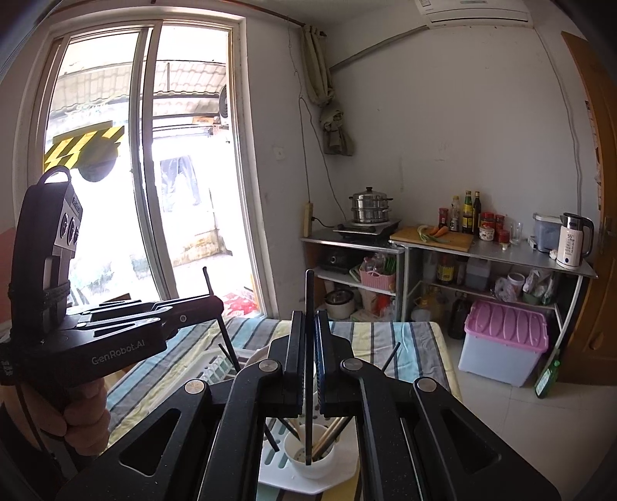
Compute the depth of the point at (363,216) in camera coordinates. 144.1 cm
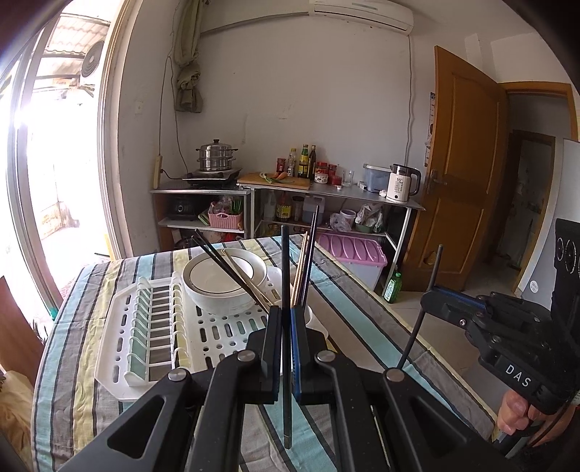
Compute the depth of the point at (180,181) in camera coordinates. 147.1 cm
